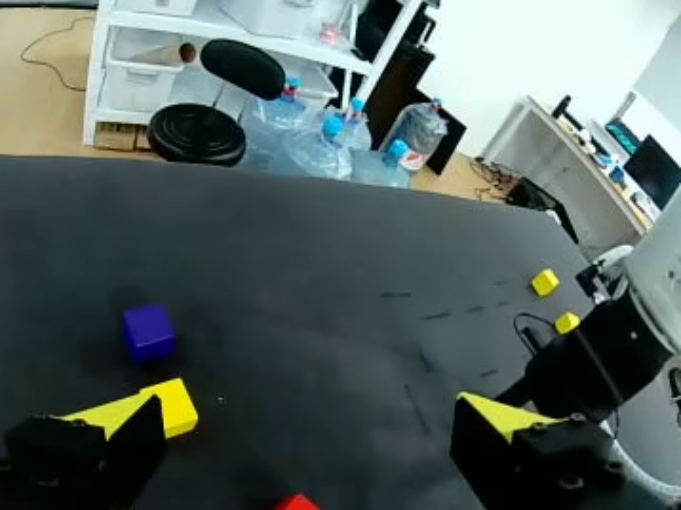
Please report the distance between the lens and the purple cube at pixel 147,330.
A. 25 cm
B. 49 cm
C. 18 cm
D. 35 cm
A
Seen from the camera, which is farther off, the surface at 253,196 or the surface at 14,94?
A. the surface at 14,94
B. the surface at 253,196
A
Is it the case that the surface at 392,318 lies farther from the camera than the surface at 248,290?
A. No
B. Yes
B
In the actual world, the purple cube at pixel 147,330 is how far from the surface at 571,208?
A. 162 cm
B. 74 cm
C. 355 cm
C
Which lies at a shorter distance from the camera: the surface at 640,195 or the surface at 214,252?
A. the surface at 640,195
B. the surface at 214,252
B
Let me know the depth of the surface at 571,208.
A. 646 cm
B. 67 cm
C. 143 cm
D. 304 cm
D
